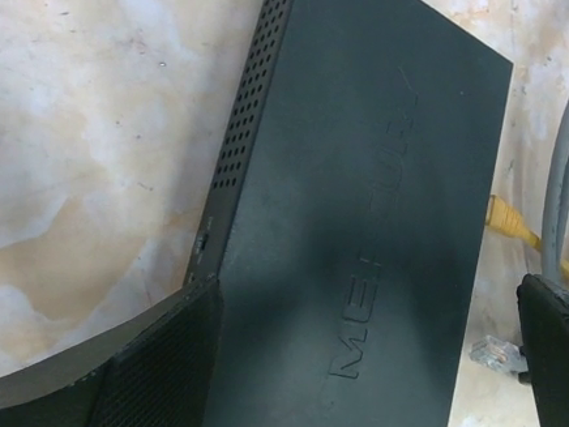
At what distance from the camera does pixel (176,316) appear (m)? No need to be exact.
=> 0.12
Tell me how far into the scene pixel (223,218) sits, measured from the camera. I need it in m. No need to be exact.
=> 0.17
What is the distance between pixel (176,316) and pixel (52,328), measured point to point (m)? No need to be exact.
=> 0.06
Not the pixel distance, the real one: how far is pixel (478,109) from pixel (158,284) (m)? No need to be exact.
=> 0.13
Roughly how much farther back than pixel (158,284) is pixel (478,109) (m)? No need to be exact.
=> 0.03
Can you tell how far pixel (52,328) is from the camera (m)? No need to be exact.
=> 0.16
Tell me which of pixel (59,405) and pixel (31,35) sits nearer to the lens.
=> pixel (59,405)
